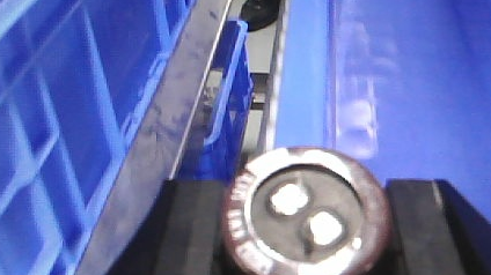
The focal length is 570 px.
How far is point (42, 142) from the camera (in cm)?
29.3
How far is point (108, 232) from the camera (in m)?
0.34
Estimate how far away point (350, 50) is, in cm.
51.8
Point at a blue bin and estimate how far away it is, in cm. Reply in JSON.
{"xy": [481, 28], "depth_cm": 53.9}
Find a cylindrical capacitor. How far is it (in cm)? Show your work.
Pixel: (306, 215)
Opposite edges: (228, 255), (382, 255)
Apparent size = 382 − 228 = 154 px
Physical size ≈ 2.4 cm
Depth = focal length × physical size ÷ apparent size = 570 × 2.4 ÷ 154 = 8.9 cm
